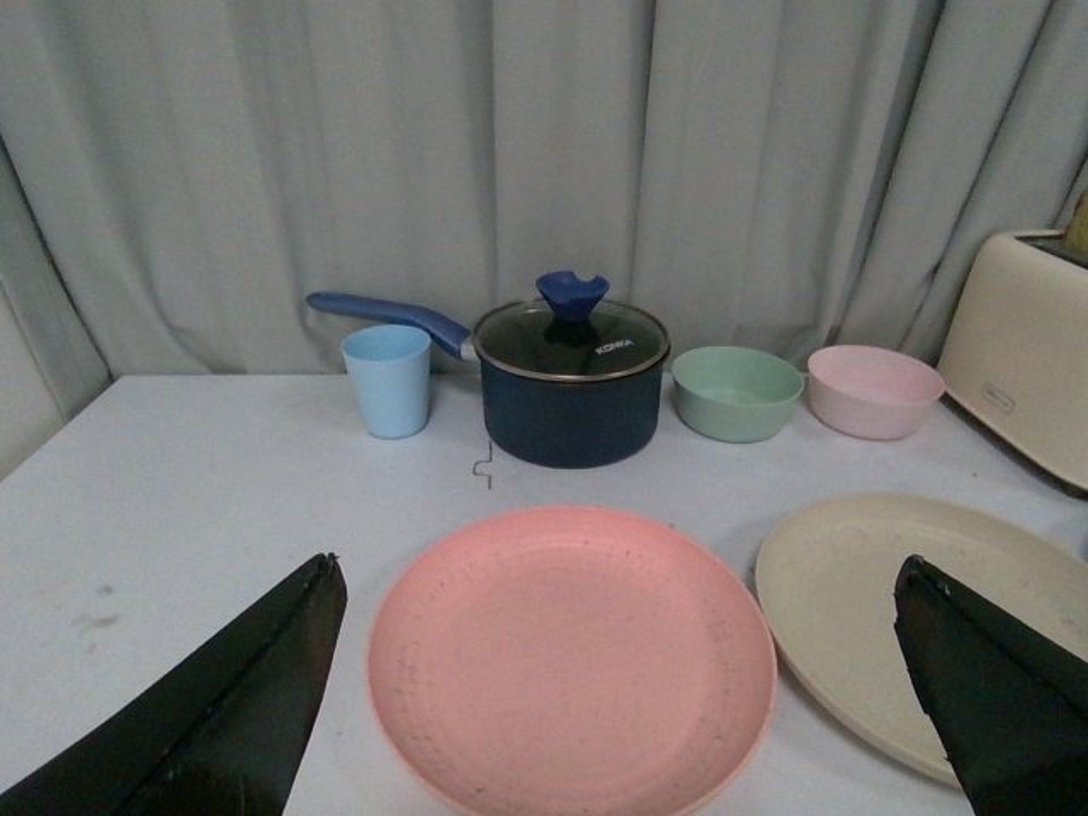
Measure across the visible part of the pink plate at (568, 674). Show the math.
True size ≈ 22.5 cm
Edges: (368, 661), (774, 661)
Apparent size = 774 − 368 = 406 px
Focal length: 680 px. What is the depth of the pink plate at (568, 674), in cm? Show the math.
Depth = focal length × true size / apparent size = 680 × 22.5 / 406 = 37.7 cm
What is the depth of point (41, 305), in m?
0.616
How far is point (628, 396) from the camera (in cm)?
55.2
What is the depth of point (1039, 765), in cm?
7.5
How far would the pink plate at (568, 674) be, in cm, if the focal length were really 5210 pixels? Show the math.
Depth = focal length × true size / apparent size = 5210 × 22.5 / 406 = 288.7 cm
